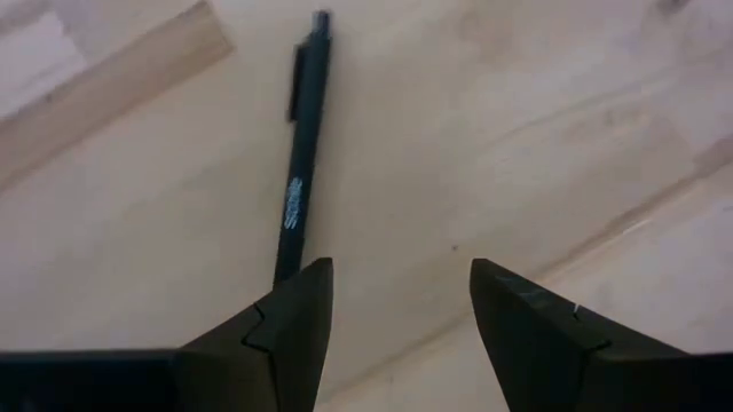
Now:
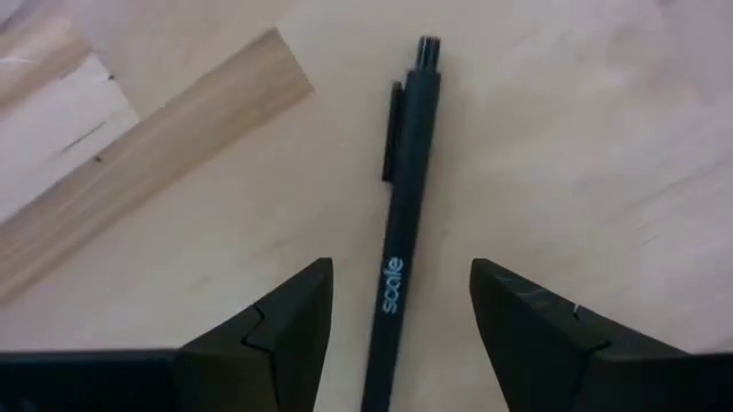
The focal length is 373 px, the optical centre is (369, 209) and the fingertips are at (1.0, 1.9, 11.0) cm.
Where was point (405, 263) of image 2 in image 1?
[304, 182]
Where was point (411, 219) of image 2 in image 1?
[308, 150]
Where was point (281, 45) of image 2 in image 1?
[209, 13]
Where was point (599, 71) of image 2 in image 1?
[452, 47]
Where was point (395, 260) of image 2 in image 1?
[296, 179]
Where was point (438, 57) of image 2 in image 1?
[328, 27]
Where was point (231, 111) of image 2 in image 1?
[167, 63]
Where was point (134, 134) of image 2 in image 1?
[83, 77]
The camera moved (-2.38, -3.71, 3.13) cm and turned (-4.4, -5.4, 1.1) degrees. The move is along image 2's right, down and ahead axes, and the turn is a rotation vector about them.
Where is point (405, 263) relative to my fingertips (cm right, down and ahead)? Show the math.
Match in image 1: (304, 182)
Lens distortion: small
Corrected for the turn = (304, 182) rotated by (4.4, 5.4, -1.1) degrees = (339, 154)
Parallax in y = 154 - 263 = -109 px
Pixels from centre = 154 - 209 = -55 px
Depth = (focal length × move down - pixels from centre × move ahead) / parallax = (373 × (-3.71) - (-55) × 3.13) / (-109) = (-1383.83 - (-172.15)) / (-109) = -1211.68 / (-109) = 11.1 cm
Right of the camera = (x - centre x) × depth / focal length = (405 - 369) × 11.1 / 373 = 1.1 cm
Down from the camera = (y - centre y) × depth / focal length = (263 - 209) × 11.1 / 373 = 1.6 cm
From the fingertips = (right, down, depth) - fingertips = (1.1, 1.6, 11.1) - (1.0, 1.9, 11.0) = (0.1, -0.3, 0.1) cm
Between the fingers? yes
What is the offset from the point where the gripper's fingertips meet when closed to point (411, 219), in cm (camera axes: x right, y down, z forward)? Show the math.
Match in image 1: (308, 150)
Lens distortion: small
Corrected for the turn = (308, 150) rotated by (4.4, 5.4, -1.1) degrees = (342, 122)
Parallax in y = 122 - 219 = -97 px
Pixels from centre = 122 - 209 = -87 px
Depth = (focal length × move down - pixels from centre × move ahead) / parallax = (373 × (-3.71) - (-87) × 3.13) / (-97) = (-1383.83 - (-272.31)) / (-97) = -1111.52 / (-97) = 11.5 cm
Right of the camera = (x - centre x) × depth / focal length = (411 - 369) × 11.5 / 373 = 1.3 cm
Down from the camera = (y - centre y) × depth / focal length = (219 - 209) × 11.5 / 373 = 0.3 cm
From the fingertips = (right, down, depth) - fingertips = (1.3, 0.3, 11.5) - (1.0, 1.9, 11.0) = (0.3, -1.6, 0.5) cm
Between the fingers? maybe
